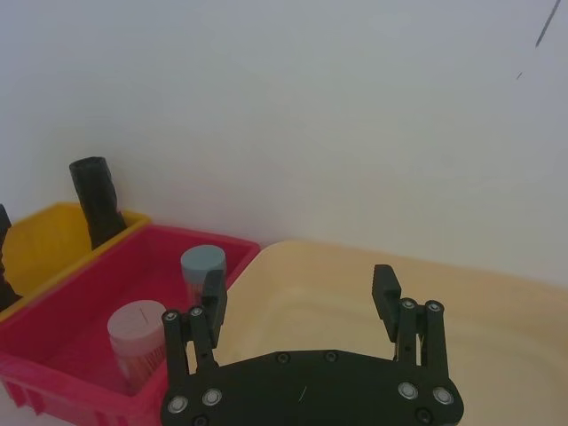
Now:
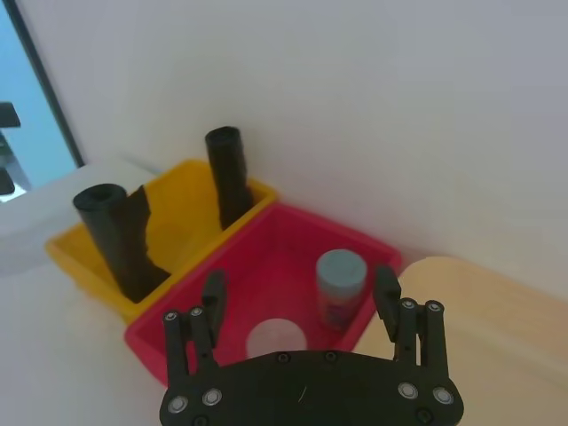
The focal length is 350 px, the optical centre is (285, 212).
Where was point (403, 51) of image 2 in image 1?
[226, 77]
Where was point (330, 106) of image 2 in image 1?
[182, 128]
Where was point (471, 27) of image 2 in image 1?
[265, 56]
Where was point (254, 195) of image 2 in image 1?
[126, 221]
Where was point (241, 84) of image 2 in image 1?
[105, 121]
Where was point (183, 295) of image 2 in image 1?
[46, 306]
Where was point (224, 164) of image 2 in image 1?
[91, 187]
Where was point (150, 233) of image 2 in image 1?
[14, 276]
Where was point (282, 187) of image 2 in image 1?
[154, 212]
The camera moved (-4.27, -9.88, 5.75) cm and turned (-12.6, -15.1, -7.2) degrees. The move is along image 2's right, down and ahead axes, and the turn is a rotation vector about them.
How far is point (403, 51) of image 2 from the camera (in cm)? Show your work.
Match in image 1: (226, 77)
Lens distortion: small
Without the rotation = (226, 77) rotated by (12.6, 15.1, 7.2) degrees = (342, -22)
Disparity in y = -22 − 51 = -73 px
Pixels from centre = -22 − 212 = -234 px
Depth = (focal length × move down − pixels from centre × move ahead) ÷ disparity = (350 × (-9.88) − (-234) × 5.75) ÷ (-73) = (-3458 − (-1345.5)) ÷ (-73) = -2112.5 ÷ (-73) = 28.9 cm
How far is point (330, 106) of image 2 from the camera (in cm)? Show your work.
Match in image 1: (182, 128)
Lens distortion: small
Without the rotation = (182, 128) rotated by (12.6, 15.1, 7.2) degrees = (289, 38)
Disparity in y = 38 − 106 = -68 px
Pixels from centre = 38 − 212 = -174 px
Depth = (focal length × move down − pixels from centre × move ahead) ÷ disparity = (350 × (-9.88) − (-174) × 5.75) ÷ (-68) = (-3458 − (-1000.5)) ÷ (-68) = -2457.5 ÷ (-68) = 36.1 cm
